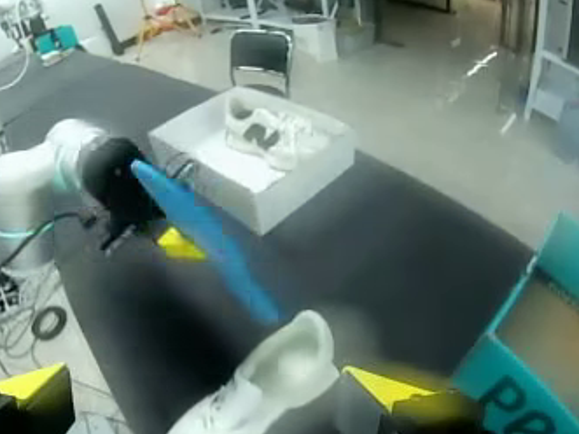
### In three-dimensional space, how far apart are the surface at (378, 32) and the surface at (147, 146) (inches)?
137.6

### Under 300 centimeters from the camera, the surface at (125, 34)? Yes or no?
no

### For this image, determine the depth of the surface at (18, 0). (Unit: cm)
108.1

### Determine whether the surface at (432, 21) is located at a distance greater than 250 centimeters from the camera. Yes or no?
yes

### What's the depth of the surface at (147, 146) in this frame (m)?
0.969

